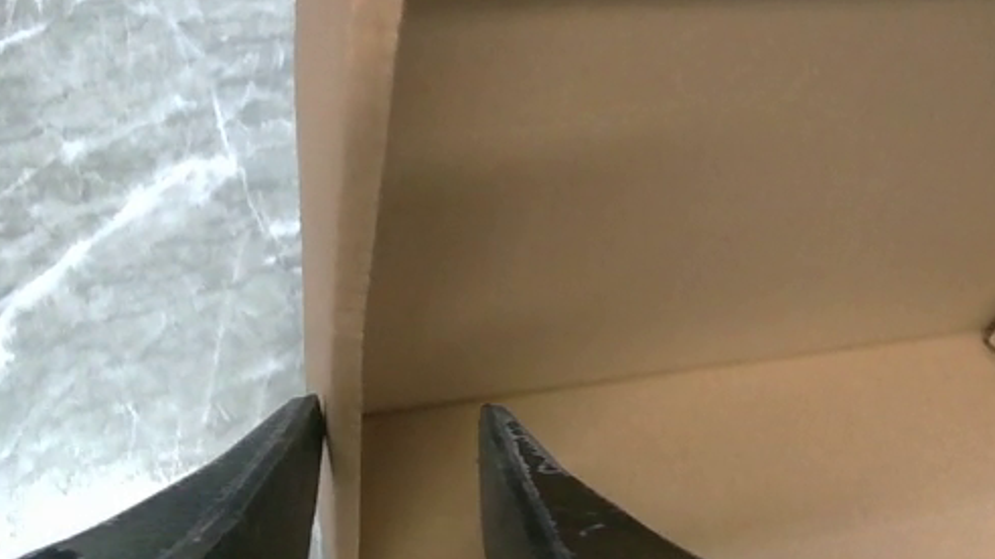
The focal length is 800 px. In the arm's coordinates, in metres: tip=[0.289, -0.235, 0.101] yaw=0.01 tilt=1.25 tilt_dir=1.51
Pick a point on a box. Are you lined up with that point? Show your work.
Box: at (690, 130)
Spot straight below the gripper: (345, 490)
Gap right in the picture: about 0.060 m
Gap up in the picture: about 0.064 m
Picture right, in the arm's axes = (cos(yaw), sin(yaw)) = (cos(0.01), sin(0.01)) = (1.000, 0.010)
Picture up, in the arm's axes = (-sin(yaw), cos(yaw)) = (-0.010, 1.000)
Move = gap right * picture right + gap up * picture up = 0.060 * (1.000, 0.010) + 0.064 * (-0.010, 1.000) = (0.059, 0.065) m
New position = tip + move = (0.289, -0.235) + (0.059, 0.065) = (0.348, -0.170) m
Distance to move = sqrt(0.059^2 + 0.065^2) = 0.088 m
Lined up (within 0.02 m)? 0.088 >= 0.02, so no
